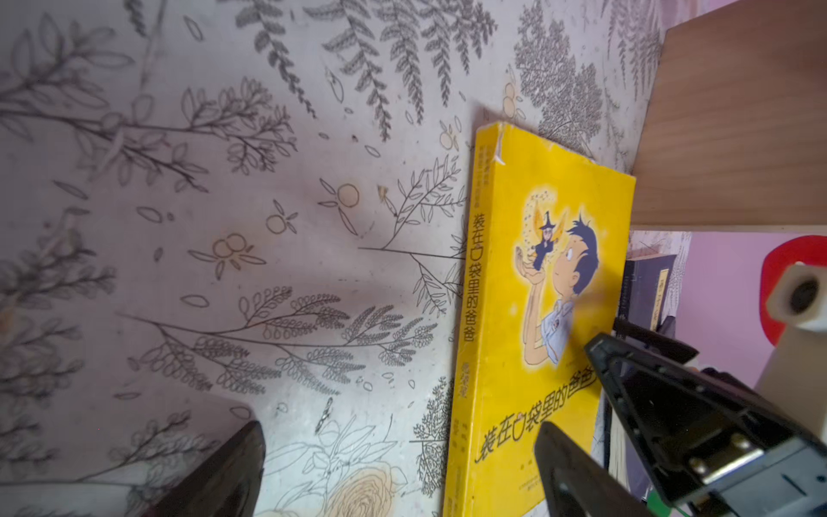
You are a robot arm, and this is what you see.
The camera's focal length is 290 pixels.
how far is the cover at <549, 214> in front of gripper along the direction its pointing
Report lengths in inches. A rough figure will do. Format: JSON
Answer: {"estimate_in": 4}
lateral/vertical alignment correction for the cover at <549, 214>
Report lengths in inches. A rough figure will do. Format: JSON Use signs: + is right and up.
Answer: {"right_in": 3, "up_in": 2}
